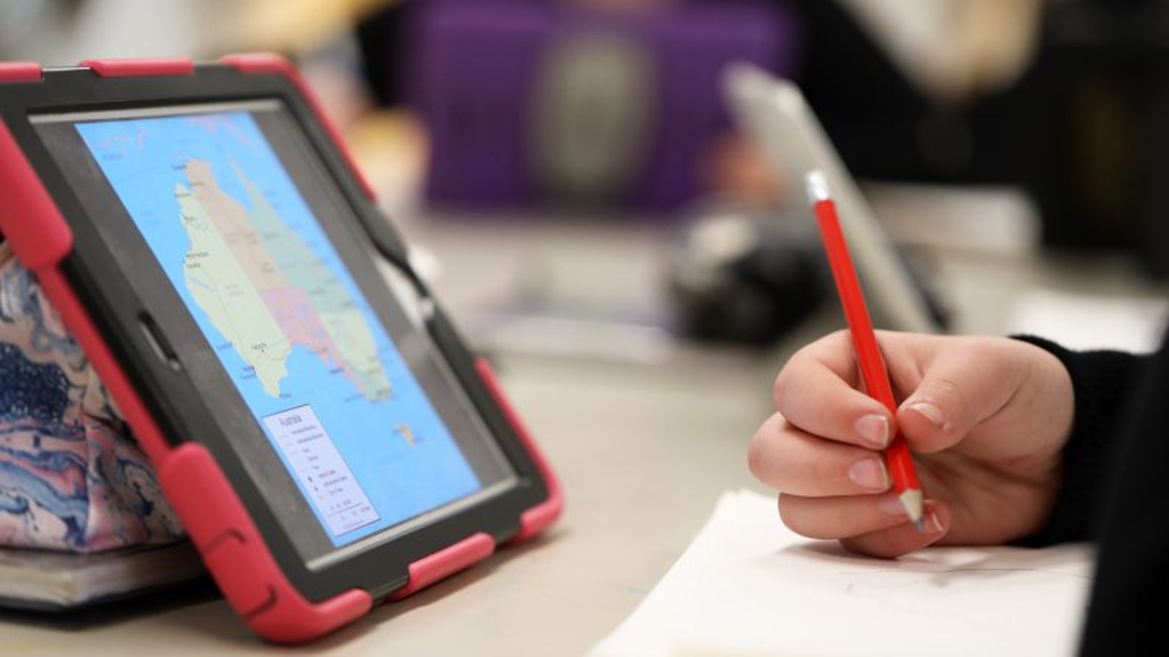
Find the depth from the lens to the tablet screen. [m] Looks like 0.846 metres.
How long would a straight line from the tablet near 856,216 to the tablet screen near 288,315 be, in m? Just about 0.329 metres.
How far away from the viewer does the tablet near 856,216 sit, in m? About 1.071 metres.
